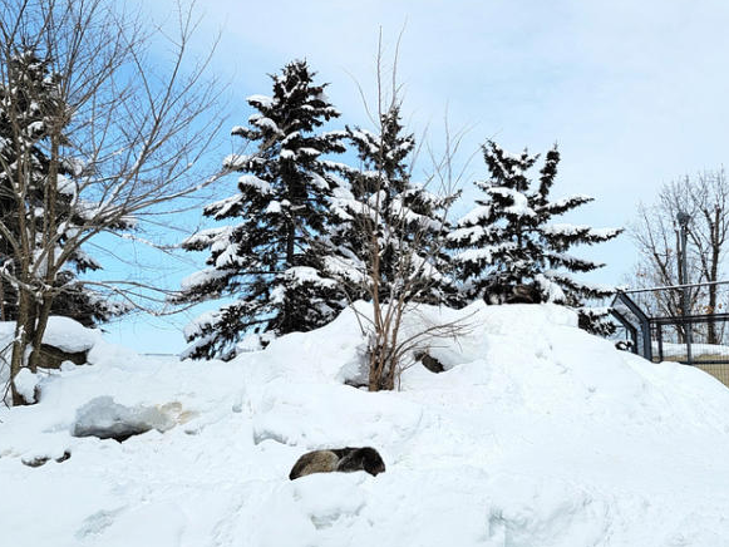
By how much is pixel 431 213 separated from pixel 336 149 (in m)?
8.21

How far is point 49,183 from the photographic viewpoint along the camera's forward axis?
8.20 m

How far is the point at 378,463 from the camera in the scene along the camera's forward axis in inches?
200

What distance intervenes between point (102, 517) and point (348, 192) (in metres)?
12.5

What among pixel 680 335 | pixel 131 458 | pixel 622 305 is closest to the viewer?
pixel 131 458

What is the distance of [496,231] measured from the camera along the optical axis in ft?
60.5

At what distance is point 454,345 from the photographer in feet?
29.4

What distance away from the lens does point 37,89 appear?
28.2 ft

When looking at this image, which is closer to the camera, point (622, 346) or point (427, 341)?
point (427, 341)

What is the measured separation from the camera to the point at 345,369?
8.28m

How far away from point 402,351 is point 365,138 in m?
9.21

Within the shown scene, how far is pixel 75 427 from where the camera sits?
21.1 ft

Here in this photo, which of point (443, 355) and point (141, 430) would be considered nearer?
point (141, 430)

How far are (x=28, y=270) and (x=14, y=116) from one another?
169 cm

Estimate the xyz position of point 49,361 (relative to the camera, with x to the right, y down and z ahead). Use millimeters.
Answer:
(-4116, 1152, 9667)

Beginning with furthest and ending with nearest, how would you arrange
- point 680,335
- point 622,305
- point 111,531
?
1. point 680,335
2. point 622,305
3. point 111,531

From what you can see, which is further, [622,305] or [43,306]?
[622,305]

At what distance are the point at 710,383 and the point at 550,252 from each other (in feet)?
34.9

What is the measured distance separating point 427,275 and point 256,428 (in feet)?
10.6

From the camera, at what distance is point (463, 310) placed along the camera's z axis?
10.1m

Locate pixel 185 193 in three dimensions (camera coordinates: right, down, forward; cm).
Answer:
(-211, -94, 859)

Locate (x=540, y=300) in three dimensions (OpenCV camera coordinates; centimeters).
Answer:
(420, 64, 1731)

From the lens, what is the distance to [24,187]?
26.3ft
